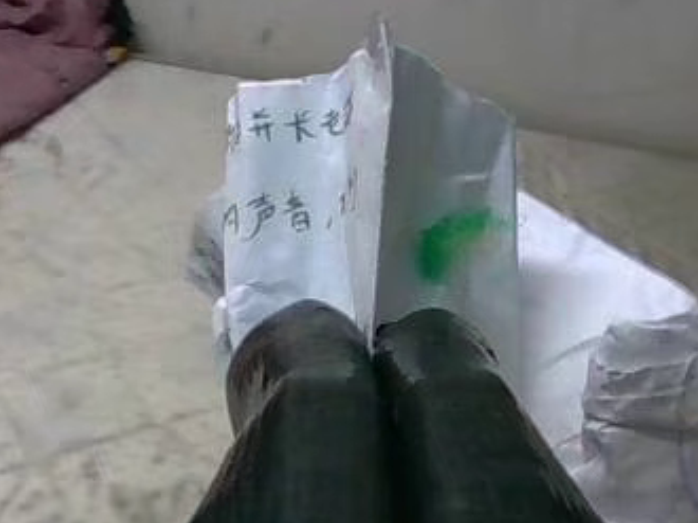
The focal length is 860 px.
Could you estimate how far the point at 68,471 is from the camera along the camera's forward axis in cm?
58.1

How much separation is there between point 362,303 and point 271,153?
0.092 ft

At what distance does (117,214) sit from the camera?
902 millimetres

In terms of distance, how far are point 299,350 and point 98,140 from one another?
1.024 meters

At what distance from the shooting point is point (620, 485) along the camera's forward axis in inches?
4.83

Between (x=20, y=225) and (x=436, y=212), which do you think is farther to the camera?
(x=20, y=225)

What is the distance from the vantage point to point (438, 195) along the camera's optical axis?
122 mm

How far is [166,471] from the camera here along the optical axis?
0.593 meters

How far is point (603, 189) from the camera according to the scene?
1116 mm

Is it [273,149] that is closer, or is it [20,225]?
[273,149]

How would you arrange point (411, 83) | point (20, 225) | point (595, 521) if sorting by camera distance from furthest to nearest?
point (20, 225), point (411, 83), point (595, 521)

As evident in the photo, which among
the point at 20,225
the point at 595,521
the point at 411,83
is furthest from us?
the point at 20,225

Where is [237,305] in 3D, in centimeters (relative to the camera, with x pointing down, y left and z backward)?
(0.6, 1.6, -12.1)

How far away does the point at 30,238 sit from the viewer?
0.844 meters

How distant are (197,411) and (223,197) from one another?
54.3 cm

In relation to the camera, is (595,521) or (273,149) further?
(273,149)

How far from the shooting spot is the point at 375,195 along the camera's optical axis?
11.4cm

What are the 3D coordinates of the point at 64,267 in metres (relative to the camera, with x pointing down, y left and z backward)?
(0.007, 0.271, -0.805)

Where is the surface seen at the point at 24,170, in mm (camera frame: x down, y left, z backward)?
(-103, 371, -968)

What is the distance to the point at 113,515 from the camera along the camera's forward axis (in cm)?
55.0

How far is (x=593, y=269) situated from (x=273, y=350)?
0.207ft

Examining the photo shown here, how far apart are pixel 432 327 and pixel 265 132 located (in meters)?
0.041
